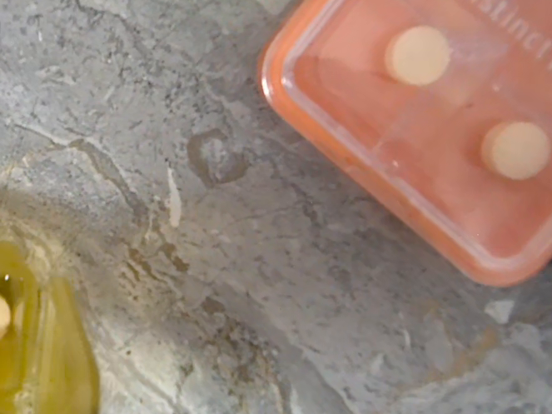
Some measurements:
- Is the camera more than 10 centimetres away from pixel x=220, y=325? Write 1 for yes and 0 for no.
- 1
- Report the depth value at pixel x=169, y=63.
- ~12.7 centimetres
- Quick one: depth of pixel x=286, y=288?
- ~14.6 centimetres
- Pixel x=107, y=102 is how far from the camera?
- ~12.5 centimetres
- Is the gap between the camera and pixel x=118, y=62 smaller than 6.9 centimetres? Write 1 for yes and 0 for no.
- 0
